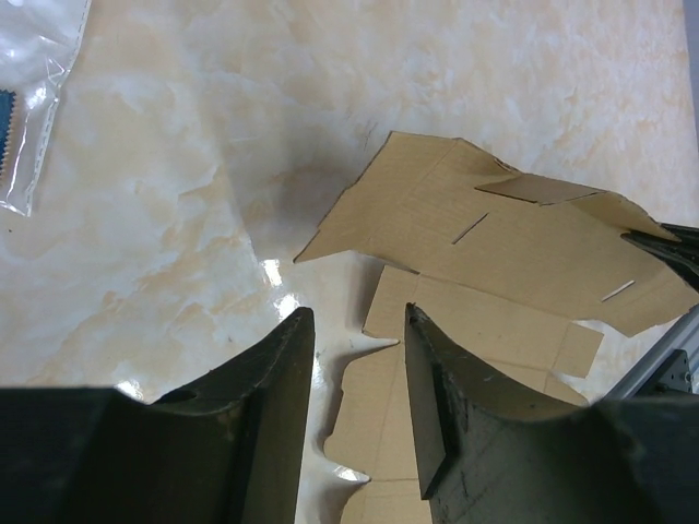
**Which way should the camera pan to bring the small plastic packet at <39, 30> to the middle of the frame: right or left?**
left

**If the image gets a direction arrow showing which way the small plastic packet at <39, 30> must move to reach the gripper, does it point left or right?**
right

